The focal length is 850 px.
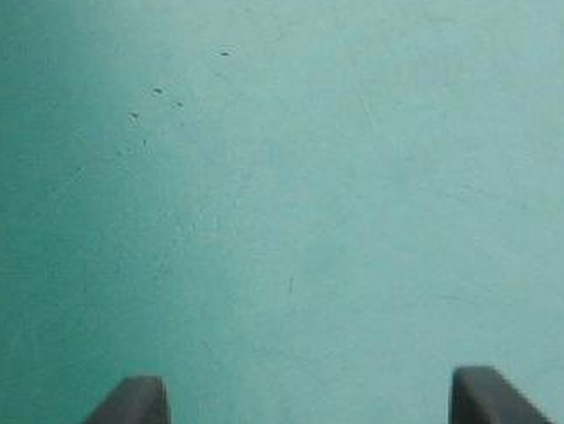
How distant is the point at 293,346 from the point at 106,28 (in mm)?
148

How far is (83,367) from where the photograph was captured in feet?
0.867

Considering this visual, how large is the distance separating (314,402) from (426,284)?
0.175ft

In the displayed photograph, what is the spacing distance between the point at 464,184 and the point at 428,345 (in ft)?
0.201

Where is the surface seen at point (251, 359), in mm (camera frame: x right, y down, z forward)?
(-9, 46, 265)

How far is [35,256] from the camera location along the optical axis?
28.3cm

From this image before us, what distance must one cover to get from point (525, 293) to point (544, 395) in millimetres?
33

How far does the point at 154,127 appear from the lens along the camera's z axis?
308 millimetres

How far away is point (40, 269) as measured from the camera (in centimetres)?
28.1

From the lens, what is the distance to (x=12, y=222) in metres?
0.290

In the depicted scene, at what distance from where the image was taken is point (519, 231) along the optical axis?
0.935 feet

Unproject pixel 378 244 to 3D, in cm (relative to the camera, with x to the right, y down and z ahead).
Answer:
(3.2, 1.1, 28.3)

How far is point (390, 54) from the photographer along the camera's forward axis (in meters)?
0.323

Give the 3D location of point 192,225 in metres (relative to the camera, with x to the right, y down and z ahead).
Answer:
(-0.030, 0.005, 0.288)

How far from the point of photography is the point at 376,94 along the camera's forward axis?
313 millimetres

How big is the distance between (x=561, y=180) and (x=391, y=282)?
2.83 inches

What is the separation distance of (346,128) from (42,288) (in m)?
0.118

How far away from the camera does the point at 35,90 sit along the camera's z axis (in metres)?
0.317
